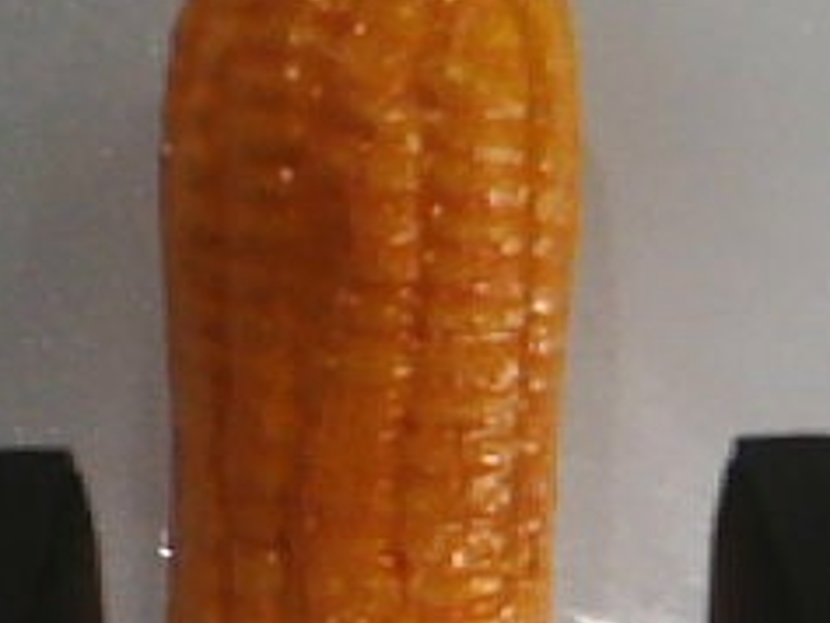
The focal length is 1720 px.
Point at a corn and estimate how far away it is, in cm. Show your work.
Location: (372, 110)
Endpoints: (176, 426), (555, 426)
Apparent size = 555 − 176 = 379 px
Real size ≈ 3.8 cm
Depth = focal length × real size / apparent size = 1720 × 3.8 / 379 = 17.2 cm
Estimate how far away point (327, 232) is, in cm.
16.6
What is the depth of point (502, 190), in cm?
16.8
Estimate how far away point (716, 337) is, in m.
0.213
